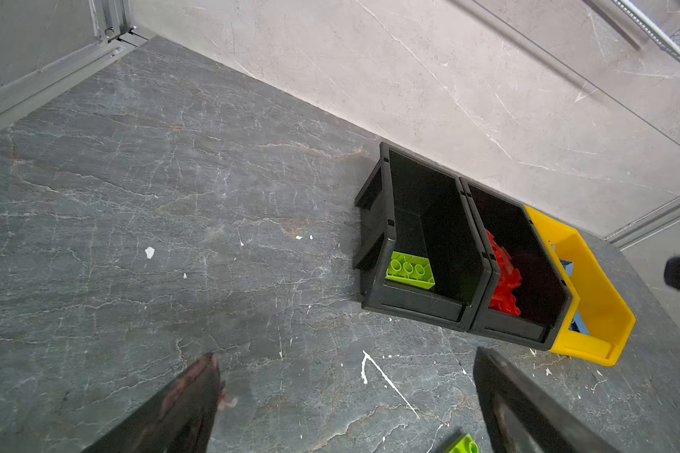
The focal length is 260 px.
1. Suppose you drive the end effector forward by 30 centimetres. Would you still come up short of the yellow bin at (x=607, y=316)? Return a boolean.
false
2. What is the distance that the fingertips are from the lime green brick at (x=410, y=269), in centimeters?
The gap between the jaw tips and the lime green brick at (x=410, y=269) is about 21.3 centimetres.
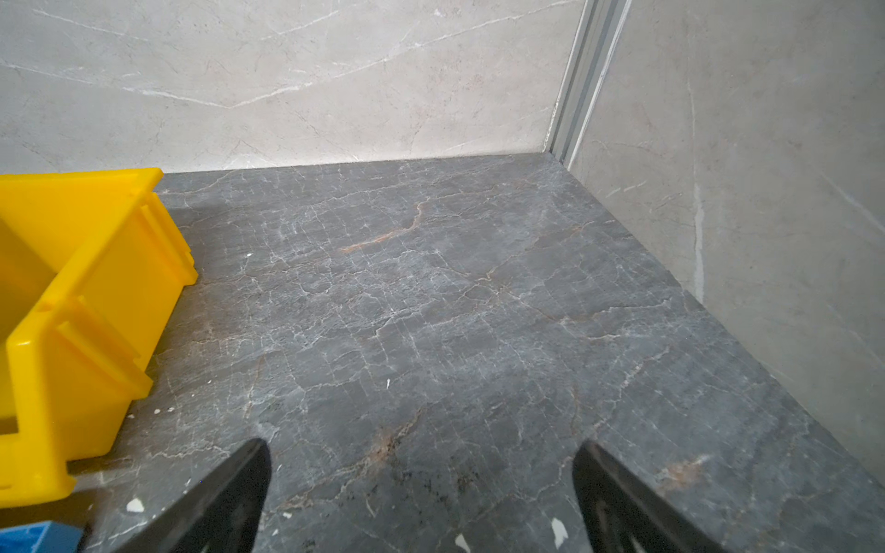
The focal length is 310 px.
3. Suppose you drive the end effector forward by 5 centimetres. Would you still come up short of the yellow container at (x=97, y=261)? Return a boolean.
true
